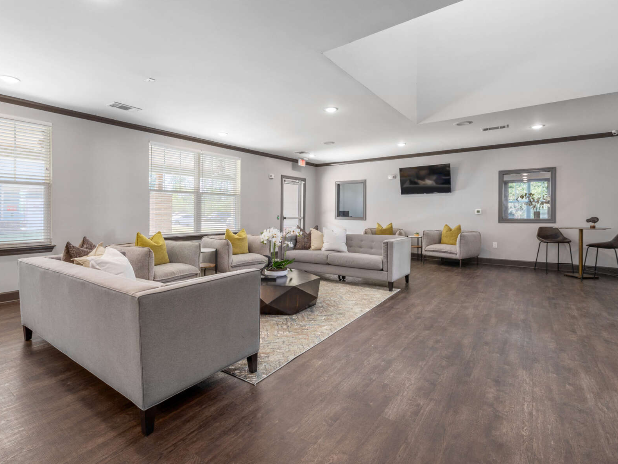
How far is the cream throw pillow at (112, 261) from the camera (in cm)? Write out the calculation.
Opposite edges: (89, 260), (134, 274)
Real size ≈ 34.6 cm
Apparent size = √((134 − 89)² + (274 − 260)²) = 47 px
Focal length ≈ 330 px
Distance = focal length × real size ÷ apparent size = 330 × 34.6 ÷ 47 = 242.9 cm
